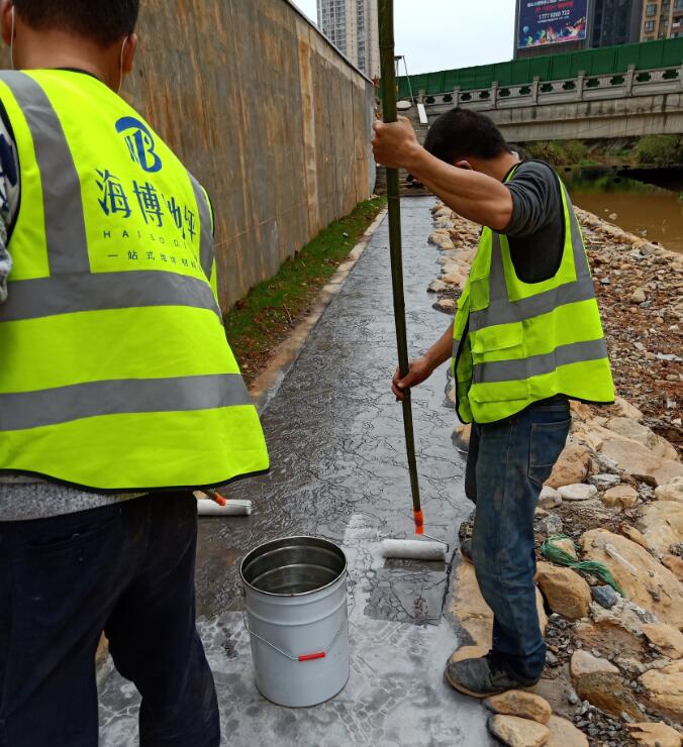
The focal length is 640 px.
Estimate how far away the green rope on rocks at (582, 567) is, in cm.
276.6
